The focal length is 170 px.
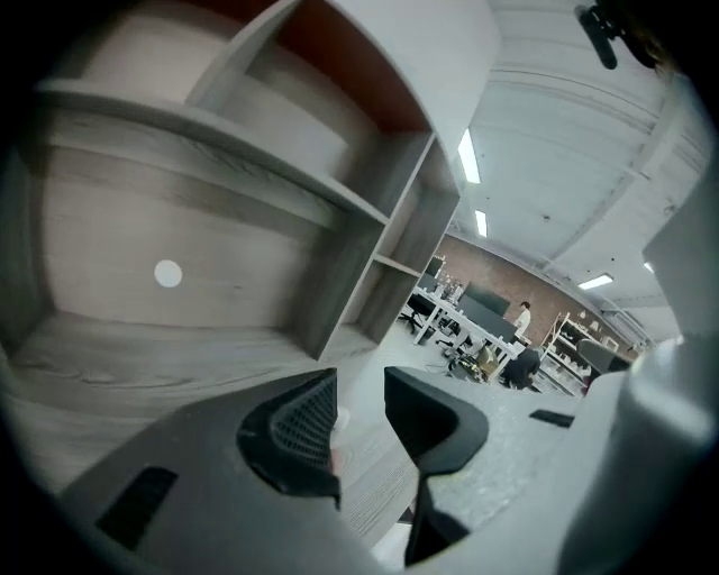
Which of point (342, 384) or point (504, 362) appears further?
point (504, 362)

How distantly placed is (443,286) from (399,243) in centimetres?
209.2

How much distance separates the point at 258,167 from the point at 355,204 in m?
0.166

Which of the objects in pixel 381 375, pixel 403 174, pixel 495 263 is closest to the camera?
pixel 403 174

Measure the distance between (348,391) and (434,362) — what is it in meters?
2.236

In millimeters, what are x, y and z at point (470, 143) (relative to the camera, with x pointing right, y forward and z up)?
(1114, 1226, 1453)

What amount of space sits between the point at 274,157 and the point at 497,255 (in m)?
5.387

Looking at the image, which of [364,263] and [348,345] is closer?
[364,263]

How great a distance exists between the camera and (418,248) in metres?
0.516

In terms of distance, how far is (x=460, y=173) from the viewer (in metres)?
2.372

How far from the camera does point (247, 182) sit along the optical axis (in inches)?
8.52

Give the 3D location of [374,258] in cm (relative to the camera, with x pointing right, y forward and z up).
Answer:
(2.9, 32.2, 5.4)

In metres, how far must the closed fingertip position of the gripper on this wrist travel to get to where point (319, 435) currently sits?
0.054

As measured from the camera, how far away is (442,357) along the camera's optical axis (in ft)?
7.725

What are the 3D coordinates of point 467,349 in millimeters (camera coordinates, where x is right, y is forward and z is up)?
(1753, 2395, -1025)

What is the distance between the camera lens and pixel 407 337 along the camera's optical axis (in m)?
2.512

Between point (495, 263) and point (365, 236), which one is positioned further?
point (495, 263)

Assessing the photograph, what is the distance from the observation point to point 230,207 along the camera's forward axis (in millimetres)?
225

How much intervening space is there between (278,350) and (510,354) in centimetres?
248.1

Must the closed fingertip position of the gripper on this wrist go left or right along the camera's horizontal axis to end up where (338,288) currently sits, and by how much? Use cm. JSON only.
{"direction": "left", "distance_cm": 5.2}

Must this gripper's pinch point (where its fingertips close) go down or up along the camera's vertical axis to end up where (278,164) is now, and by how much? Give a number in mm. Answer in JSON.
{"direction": "up", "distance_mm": 200}

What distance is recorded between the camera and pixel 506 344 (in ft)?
5.414

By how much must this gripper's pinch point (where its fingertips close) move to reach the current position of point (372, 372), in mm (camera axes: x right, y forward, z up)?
(26, 315, -175)

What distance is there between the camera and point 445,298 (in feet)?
7.905

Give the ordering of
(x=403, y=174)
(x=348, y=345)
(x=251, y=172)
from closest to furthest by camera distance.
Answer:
(x=251, y=172) < (x=403, y=174) < (x=348, y=345)

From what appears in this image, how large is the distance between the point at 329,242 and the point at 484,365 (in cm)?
235.4

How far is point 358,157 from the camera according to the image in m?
0.319
